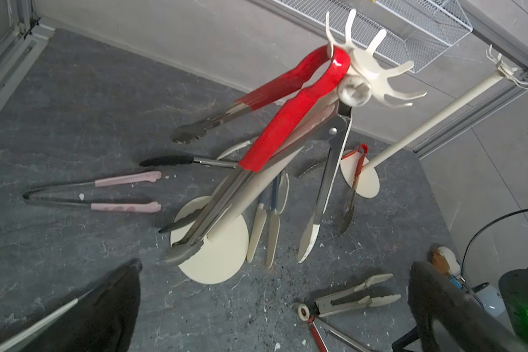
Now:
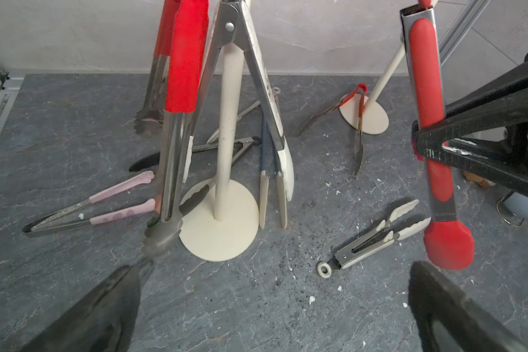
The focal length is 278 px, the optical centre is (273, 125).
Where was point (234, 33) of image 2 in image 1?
[333, 136]
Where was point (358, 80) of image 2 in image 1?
[362, 139]
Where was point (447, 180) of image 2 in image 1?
hidden
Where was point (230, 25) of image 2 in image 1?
[334, 130]
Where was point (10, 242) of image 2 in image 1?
[6, 203]
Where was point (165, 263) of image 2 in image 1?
[152, 270]
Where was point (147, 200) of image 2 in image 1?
[151, 201]
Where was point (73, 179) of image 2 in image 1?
[82, 155]
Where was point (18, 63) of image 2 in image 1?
[52, 13]
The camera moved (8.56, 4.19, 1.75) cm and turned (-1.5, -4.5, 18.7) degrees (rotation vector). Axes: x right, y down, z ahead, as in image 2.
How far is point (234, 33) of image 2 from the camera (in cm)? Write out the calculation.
In image 1: (333, 136)
Lens distortion: small, but non-square pixels can throw off triangulation
Estimated depth ≈ 18.4 cm
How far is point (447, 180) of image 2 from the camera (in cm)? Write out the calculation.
In image 1: hidden, so can't triangulate
Estimated depth ≈ 18.8 cm
